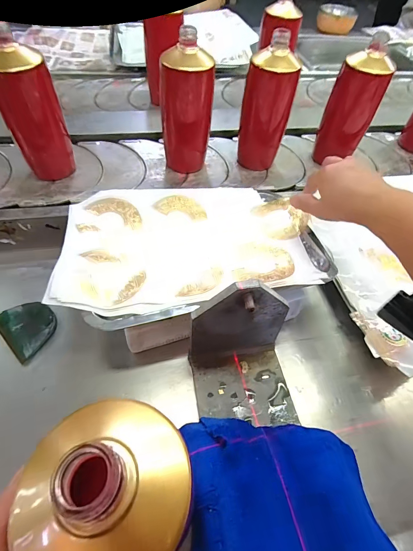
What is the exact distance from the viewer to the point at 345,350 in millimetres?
410

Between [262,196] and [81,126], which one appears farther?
[81,126]

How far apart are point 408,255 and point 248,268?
0.171m

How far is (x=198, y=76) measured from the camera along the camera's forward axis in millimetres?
443

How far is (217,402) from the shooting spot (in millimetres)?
320

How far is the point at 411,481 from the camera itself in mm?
338

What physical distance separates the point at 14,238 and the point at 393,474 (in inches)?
23.24

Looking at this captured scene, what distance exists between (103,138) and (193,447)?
558 mm

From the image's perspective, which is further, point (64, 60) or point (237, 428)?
point (64, 60)

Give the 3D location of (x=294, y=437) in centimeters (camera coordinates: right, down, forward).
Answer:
(8.0, 14.6, 27.5)

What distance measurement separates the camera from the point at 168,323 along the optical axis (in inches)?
13.33

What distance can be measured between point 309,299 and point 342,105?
349 mm

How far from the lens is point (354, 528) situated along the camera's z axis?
9.18 inches

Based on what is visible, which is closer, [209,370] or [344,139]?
[209,370]

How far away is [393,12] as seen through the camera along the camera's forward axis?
145.2 centimetres

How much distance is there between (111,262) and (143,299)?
6.6 cm

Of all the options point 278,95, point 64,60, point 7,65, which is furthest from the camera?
point 64,60

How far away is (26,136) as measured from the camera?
460mm

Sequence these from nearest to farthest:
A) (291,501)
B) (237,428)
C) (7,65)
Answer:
(291,501)
(237,428)
(7,65)

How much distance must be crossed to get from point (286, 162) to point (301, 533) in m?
0.562

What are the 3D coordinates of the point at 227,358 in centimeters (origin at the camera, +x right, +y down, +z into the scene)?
(2.4, 9.6, 35.3)

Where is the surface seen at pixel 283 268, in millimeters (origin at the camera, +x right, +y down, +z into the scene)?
(97, -9, 385)

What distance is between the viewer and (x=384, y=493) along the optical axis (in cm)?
34.8
